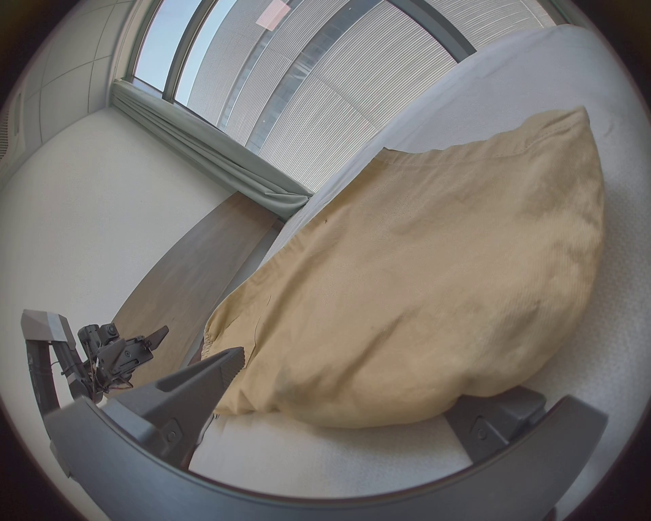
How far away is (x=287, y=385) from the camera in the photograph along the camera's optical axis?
0.275 feet

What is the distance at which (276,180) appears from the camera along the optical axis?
1108 millimetres

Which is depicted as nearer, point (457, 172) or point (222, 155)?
point (457, 172)

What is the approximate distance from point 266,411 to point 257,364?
4.2 centimetres

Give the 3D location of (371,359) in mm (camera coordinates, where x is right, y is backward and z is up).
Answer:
(18, -60, -37)

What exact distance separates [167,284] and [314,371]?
3.301 ft

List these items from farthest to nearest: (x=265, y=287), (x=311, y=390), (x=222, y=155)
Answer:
1. (x=222, y=155)
2. (x=265, y=287)
3. (x=311, y=390)

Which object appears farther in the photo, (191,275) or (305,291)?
(191,275)

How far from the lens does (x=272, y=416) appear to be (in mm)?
94

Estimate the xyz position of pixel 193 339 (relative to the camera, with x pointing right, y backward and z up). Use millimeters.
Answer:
(-613, -665, -366)

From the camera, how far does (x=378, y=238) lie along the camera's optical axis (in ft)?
0.445

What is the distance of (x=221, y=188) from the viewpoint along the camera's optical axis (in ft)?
3.872

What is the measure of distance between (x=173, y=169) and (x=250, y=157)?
0.658 metres

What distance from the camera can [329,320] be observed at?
101 mm

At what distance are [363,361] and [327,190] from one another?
0.684 meters

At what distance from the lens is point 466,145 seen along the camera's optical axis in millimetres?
98

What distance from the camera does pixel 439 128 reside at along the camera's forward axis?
174mm

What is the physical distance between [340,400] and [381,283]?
2.36 inches

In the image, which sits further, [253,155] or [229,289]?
[253,155]

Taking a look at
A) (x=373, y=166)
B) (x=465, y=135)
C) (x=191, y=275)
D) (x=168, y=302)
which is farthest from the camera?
(x=191, y=275)

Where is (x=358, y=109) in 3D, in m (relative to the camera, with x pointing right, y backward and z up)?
(0.206, -0.835, 0.902)

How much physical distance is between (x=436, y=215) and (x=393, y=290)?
54mm

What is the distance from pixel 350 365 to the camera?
65 mm
